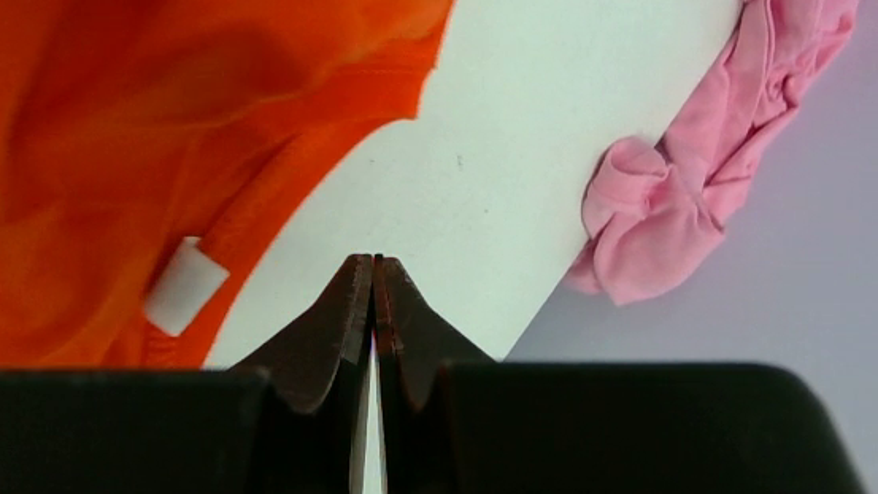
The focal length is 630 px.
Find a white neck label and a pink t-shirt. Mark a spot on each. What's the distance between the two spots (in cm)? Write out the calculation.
White neck label: at (183, 285), depth ≈ 19.6 cm
Pink t-shirt: at (710, 137), depth ≈ 40.8 cm
Offset in the image plane ≈ 28.8 cm
Depth offset = 40.8 - 19.6 = 21.2 cm
Distance = √(offset in the image plane² + depth offset²) = √(28.8² + 21.2²) = 35.8 cm
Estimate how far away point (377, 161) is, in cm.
24.3
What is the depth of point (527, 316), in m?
0.41
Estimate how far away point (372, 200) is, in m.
0.25
